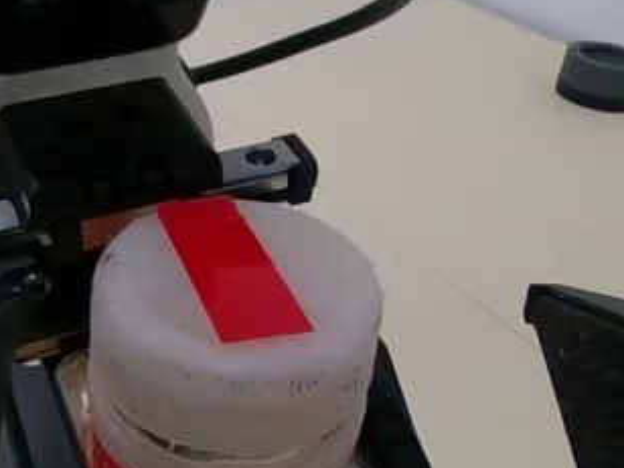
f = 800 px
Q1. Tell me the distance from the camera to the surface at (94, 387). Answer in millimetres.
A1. 113

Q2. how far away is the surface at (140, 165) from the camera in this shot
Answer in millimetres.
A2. 145

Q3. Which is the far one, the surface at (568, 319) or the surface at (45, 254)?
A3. surface at (45, 254)

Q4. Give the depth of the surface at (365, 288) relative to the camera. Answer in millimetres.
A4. 114

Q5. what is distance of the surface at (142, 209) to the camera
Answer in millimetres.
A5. 141

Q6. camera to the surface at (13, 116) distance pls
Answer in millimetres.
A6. 144

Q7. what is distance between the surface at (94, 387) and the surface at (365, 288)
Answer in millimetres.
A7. 42

